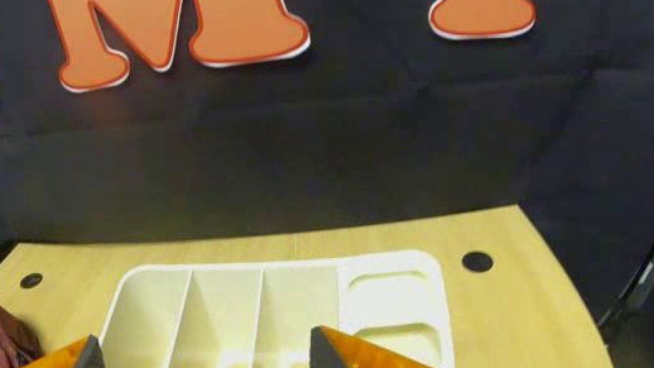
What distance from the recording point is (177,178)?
1.912 ft

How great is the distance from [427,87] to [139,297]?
0.45 m

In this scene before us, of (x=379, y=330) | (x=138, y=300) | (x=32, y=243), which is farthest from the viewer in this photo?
(x=32, y=243)

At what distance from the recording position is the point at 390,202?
2.094 feet

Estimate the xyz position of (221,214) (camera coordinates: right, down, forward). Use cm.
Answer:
(-17.0, 5.7, 64.0)

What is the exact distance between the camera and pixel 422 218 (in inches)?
26.44

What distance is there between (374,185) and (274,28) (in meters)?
0.30

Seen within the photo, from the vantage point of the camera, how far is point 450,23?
0.43 metres

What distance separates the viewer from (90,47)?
42.6cm

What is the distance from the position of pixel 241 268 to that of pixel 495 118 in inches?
16.00

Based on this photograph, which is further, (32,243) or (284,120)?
(32,243)

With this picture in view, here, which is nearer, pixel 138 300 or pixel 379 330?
pixel 379 330

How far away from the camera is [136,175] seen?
0.57 metres

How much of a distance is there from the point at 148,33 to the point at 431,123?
0.39 metres

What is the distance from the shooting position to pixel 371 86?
19.26 inches

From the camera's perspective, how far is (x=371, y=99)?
503 mm

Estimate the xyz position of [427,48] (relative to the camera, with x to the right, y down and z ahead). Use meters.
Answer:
(0.132, -0.177, 0.457)

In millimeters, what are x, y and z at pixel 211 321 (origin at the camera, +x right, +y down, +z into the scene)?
(-122, 181, 427)

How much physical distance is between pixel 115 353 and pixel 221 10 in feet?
1.48

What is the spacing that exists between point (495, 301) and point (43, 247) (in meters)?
0.88

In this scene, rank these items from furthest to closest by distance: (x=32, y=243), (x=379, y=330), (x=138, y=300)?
1. (x=32, y=243)
2. (x=138, y=300)
3. (x=379, y=330)

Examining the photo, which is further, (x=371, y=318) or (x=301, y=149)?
(x=301, y=149)

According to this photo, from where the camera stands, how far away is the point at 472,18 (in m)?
0.43
